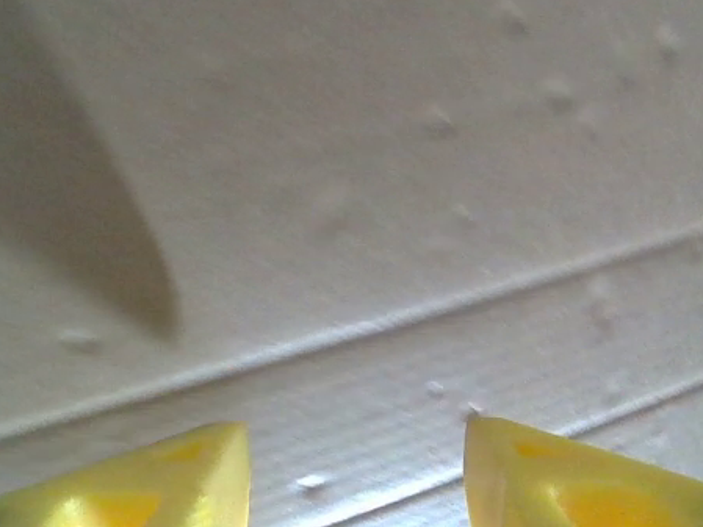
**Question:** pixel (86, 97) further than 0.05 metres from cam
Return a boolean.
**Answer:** true

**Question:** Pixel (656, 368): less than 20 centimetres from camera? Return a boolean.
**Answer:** true

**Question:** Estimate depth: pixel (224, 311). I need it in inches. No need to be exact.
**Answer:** 3 inches

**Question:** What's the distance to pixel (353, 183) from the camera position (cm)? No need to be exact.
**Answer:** 9 centimetres

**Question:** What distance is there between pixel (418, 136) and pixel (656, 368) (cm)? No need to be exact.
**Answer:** 8 centimetres

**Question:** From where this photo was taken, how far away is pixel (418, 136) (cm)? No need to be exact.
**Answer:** 8 centimetres

